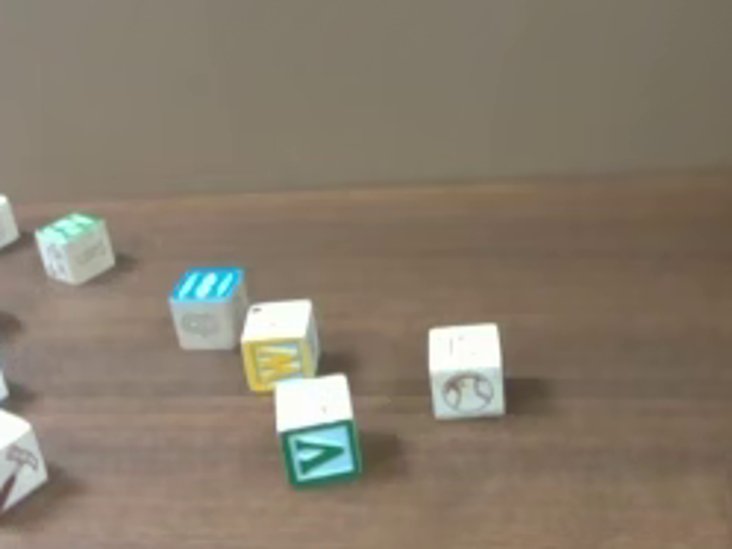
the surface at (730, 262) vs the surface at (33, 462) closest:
the surface at (33, 462)
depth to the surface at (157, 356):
49 cm
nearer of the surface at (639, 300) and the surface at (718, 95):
the surface at (639, 300)
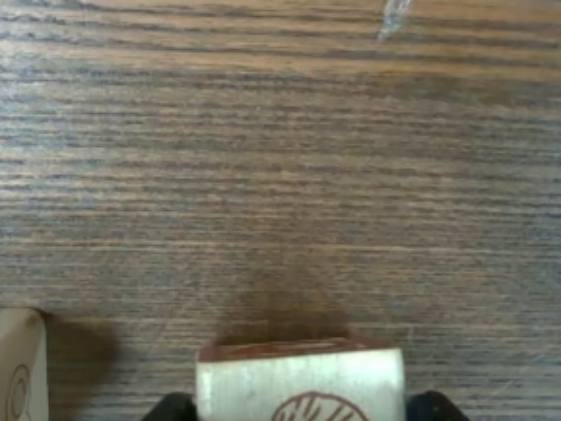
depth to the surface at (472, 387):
12 cm
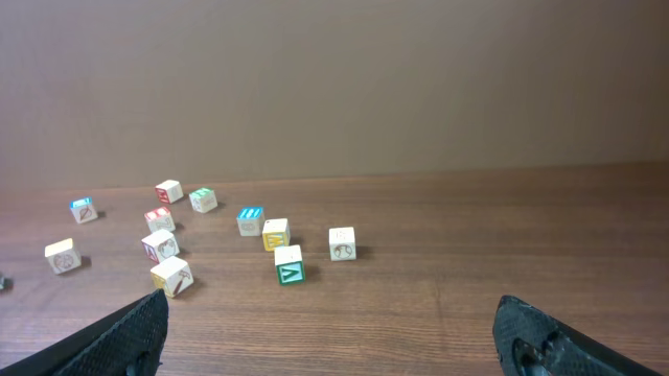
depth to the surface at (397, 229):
46 cm
